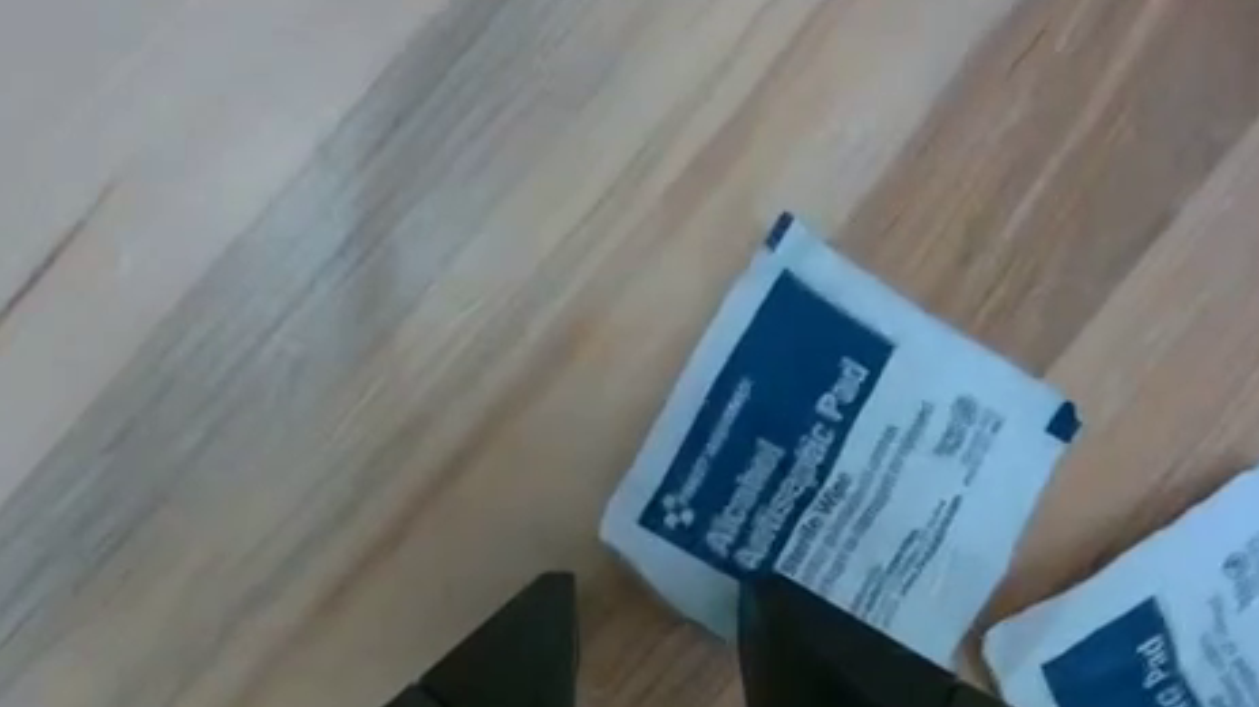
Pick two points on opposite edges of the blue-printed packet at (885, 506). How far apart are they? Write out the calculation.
True span ≈ 5.1 cm
Endpoints: (678, 378), (1002, 578)
Span in pixels = √((1002 - 678)² + (578 - 378)²) = 381 px
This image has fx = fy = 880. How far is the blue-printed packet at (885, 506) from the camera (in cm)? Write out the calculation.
Distance from the camera = focal length × true span / span in pixels = 880 × 5.1 / 381 = 11.8 cm
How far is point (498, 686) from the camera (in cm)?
7.3
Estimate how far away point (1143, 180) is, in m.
0.116
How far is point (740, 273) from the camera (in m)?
0.110
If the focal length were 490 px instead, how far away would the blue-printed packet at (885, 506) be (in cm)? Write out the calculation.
Distance from the camera = focal length × true span / span in pixels = 490 × 5.1 / 381 = 6.6 cm
